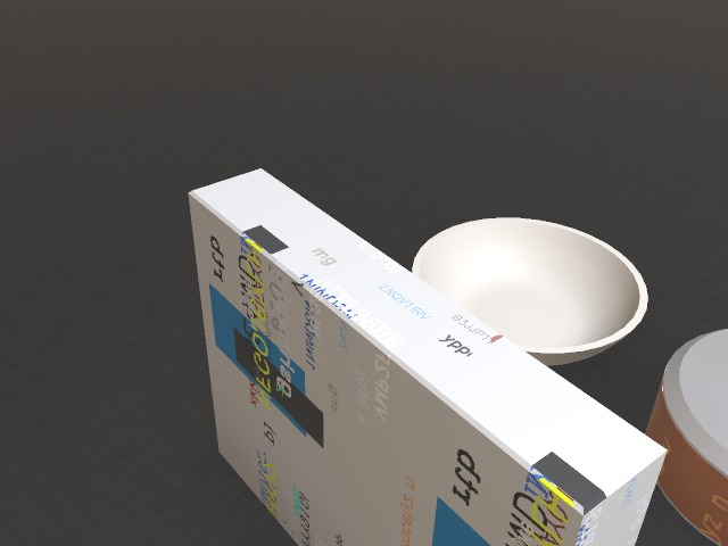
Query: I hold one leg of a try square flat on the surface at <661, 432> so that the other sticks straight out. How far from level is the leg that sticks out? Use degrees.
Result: 0
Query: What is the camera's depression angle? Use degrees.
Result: 35
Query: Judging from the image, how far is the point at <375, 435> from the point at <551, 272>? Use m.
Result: 0.19
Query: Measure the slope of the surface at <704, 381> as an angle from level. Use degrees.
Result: 0
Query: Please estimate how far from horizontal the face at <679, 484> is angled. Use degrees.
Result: 90
